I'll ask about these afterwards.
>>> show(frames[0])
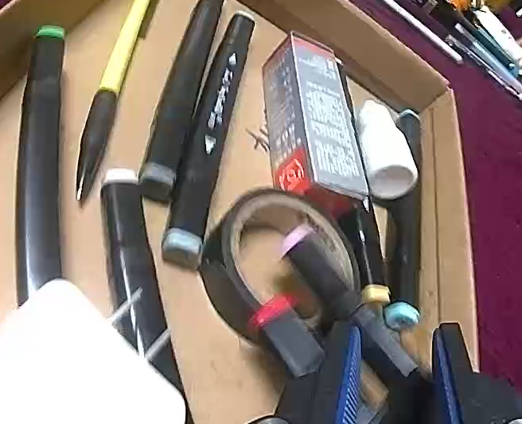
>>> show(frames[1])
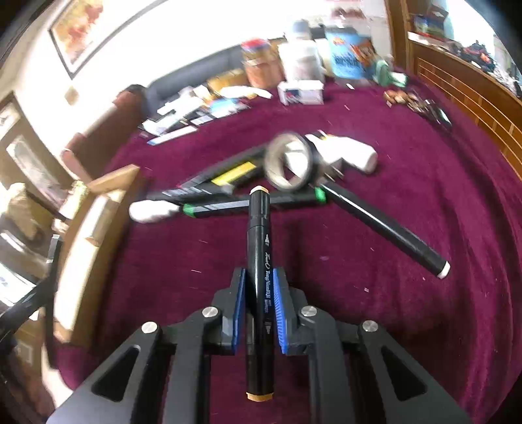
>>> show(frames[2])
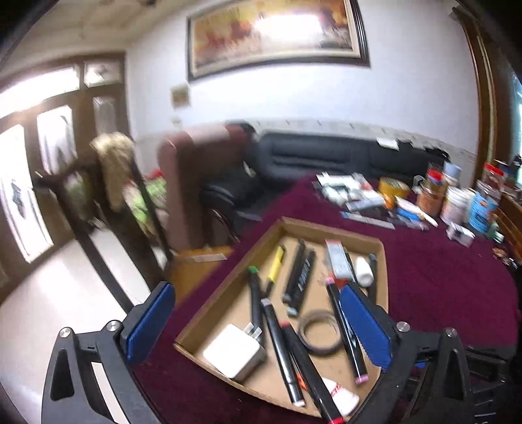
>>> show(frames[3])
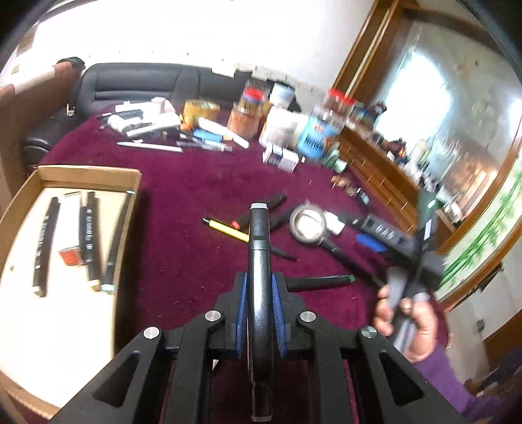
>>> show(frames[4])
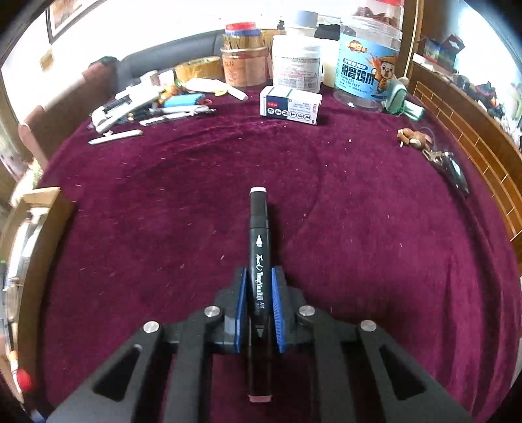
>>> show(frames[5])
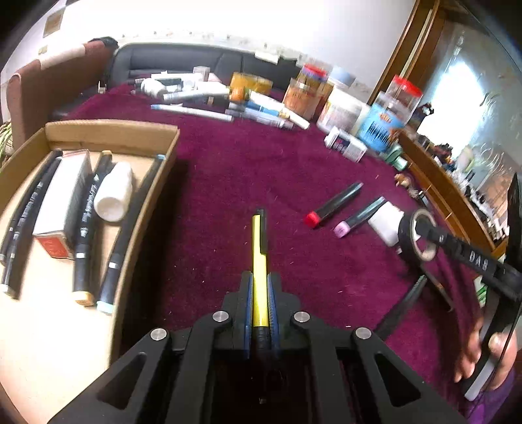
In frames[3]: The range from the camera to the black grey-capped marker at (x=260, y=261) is 11.9 cm.
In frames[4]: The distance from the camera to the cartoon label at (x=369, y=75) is 20.6 cm.
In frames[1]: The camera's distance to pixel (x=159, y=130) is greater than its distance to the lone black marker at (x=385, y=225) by 27.9 cm.
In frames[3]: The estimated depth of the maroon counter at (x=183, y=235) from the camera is 23.7 cm.
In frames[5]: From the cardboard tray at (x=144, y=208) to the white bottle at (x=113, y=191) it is 3.8 cm.
